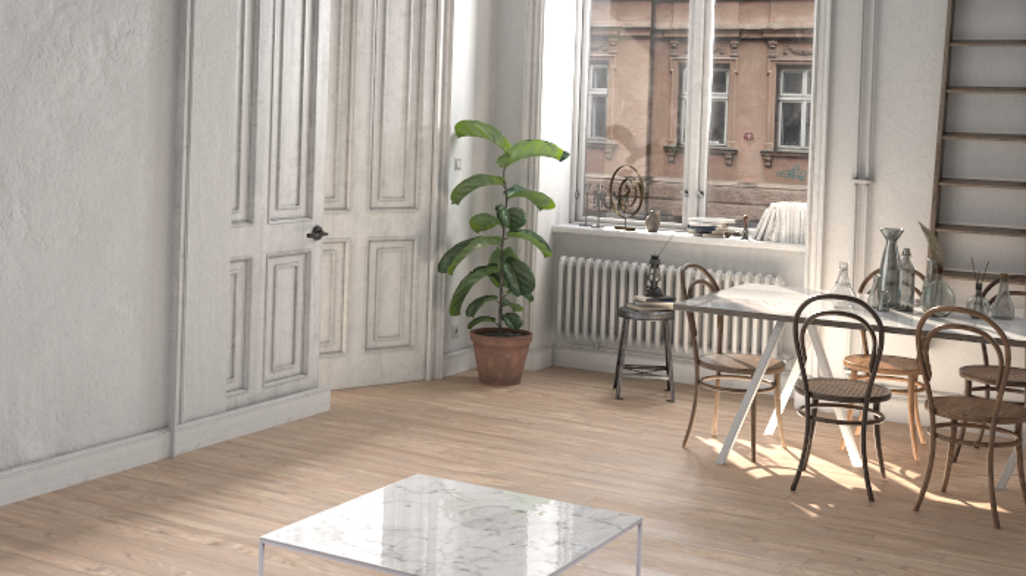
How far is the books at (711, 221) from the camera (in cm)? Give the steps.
Edges: (687, 221), (735, 222)
Actual span: about 30.5 cm
Apparent span = sqrt((735 - 687)^2 + (222 - 221)^2) = 48 px
Focal length: about 1300 px
Distance from the camera = focal length * actual span / apparent span = 1300 * 30.5 / 48 = 826.0 cm
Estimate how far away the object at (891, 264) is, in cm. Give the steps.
Edges: (891, 227), (889, 309)
Actual span: about 40.6 cm
Apparent span = sqrt((891 - 889)^2 + (309 - 227)^2) = 82 px
Distance from the camera = focal length * actual span / apparent span = 1300 * 40.6 / 82 = 643.7 cm
